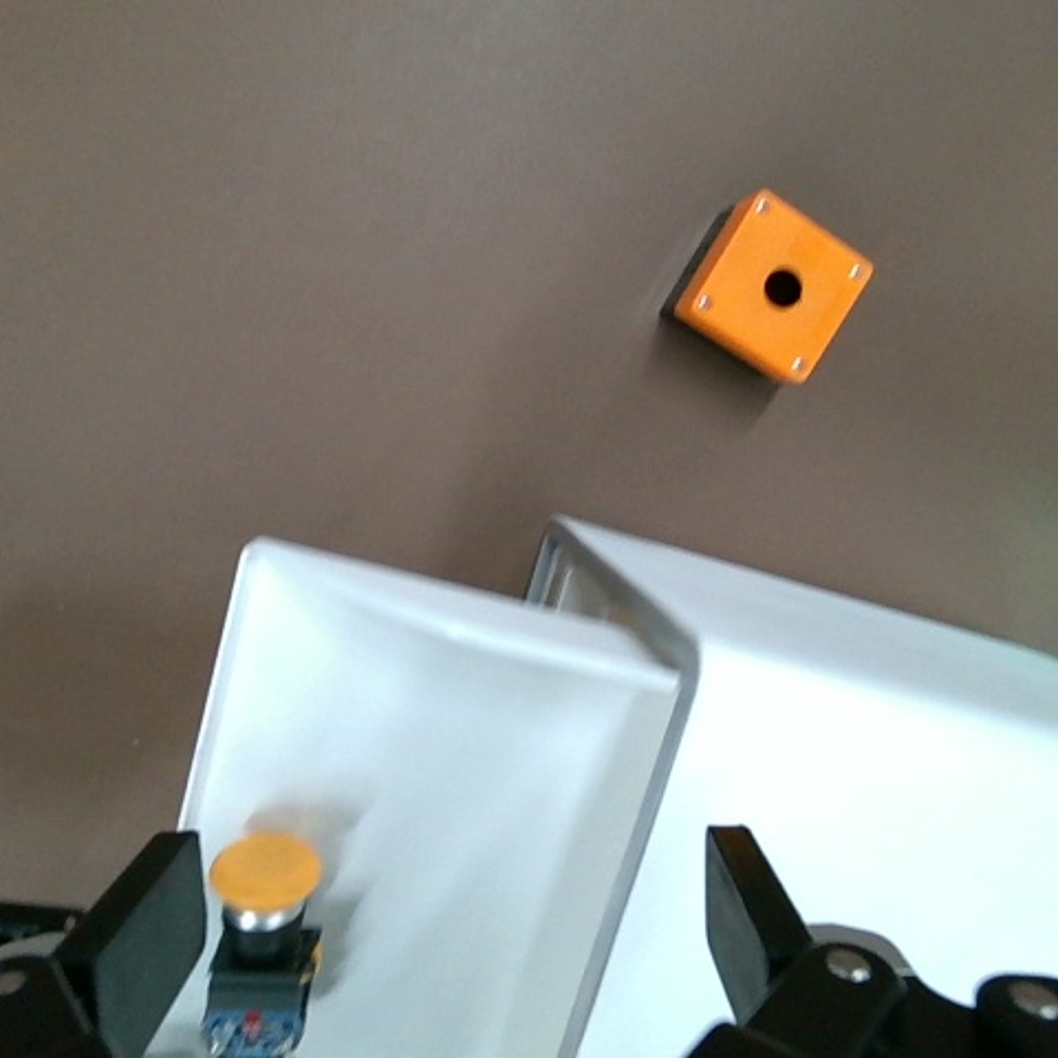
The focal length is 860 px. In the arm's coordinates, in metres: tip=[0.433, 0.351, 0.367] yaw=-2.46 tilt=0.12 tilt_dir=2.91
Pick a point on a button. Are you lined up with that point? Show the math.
Button: pixel (261, 880)
Spot straight below the gripper: (441, 506)
Offset right in the image: about -0.067 m
Offset up in the image: about -0.089 m
Image right, in the arm's axes = (cos(yaw), sin(yaw)) = (cos(-2.46), sin(-2.46)) = (-0.777, -0.630)
Image up, in the arm's axes = (-sin(yaw), cos(yaw)) = (0.630, -0.777)
Move = offset right * image right + offset up * image up = -0.067 * (-0.777, -0.630) + (-0.089) * (0.630, -0.777) = (-0.004, 0.111) m
Target = tip + move = (0.433, 0.351) + (-0.004, 0.111) = (0.429, 0.462) m
Length of the move = sqrt((-0.004)^2 + 0.111^2) = 0.111 m
Lined up (within 0.02 m)? 0.111 >= 0.02, so no
